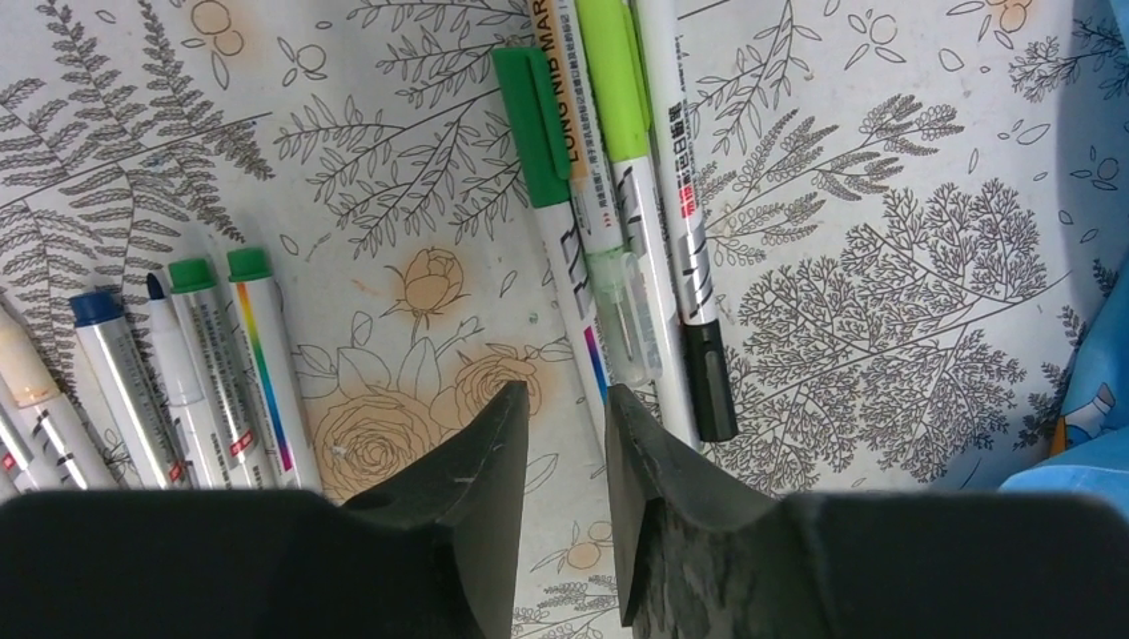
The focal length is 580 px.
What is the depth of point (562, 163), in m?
0.15
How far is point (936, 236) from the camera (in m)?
0.18
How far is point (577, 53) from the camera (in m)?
0.14
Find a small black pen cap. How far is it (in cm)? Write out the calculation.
Position in the image: (707, 372)
Endpoints: (699, 327), (719, 441)
Apparent span = √((719 - 699)² + (441 - 327)²) = 116 px
Actual span ≈ 3.6 cm
Distance = focal length × actual span / apparent span = 580 × 3.6 / 116 = 18.0 cm
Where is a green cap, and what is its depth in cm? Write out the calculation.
Position in the image: (519, 60)
Endpoints: (517, 48), (555, 203)
Apparent span = √((555 - 517)² + (203 - 48)²) = 160 px
Actual span ≈ 3.9 cm
Distance = focal length × actual span / apparent span = 580 × 3.9 / 160 = 14.1 cm
